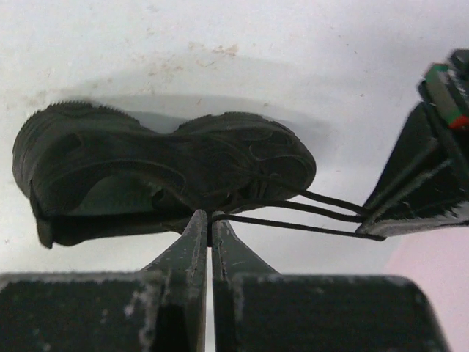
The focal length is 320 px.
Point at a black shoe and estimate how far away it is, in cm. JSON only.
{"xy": [114, 179], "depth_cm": 23.1}
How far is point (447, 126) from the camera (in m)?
0.118
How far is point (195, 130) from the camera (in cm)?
28.8
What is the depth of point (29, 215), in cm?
29.8
